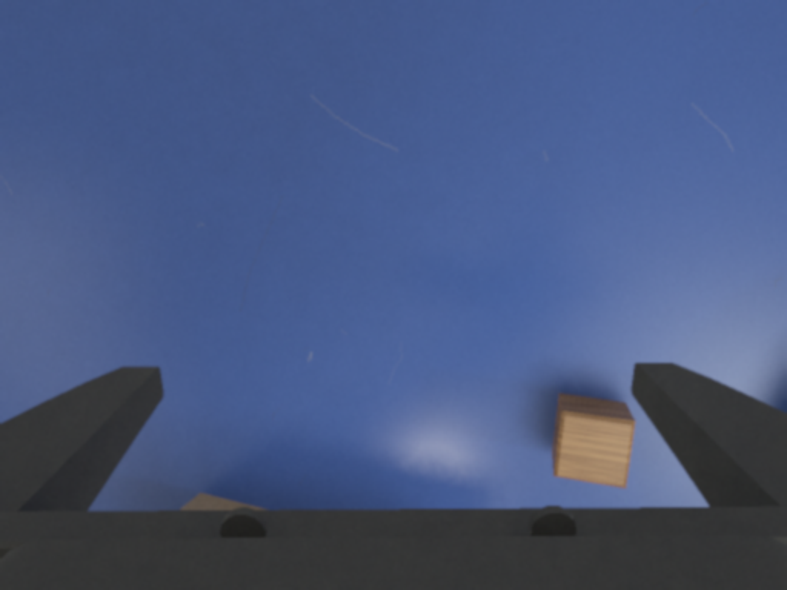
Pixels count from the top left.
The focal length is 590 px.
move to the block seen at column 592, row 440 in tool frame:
7.3 cm to the right; 6.8 cm down; 8.3 cm forward.
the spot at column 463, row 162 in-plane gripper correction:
2.8 cm to the right; 2.6 cm up.
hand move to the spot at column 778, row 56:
13.9 cm to the right; 6.6 cm up; 12.4 cm forward.
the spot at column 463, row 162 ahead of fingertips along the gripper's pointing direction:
14.2 cm.
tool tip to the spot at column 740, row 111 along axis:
12.3 cm.
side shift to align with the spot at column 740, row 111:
12.7 cm to the right.
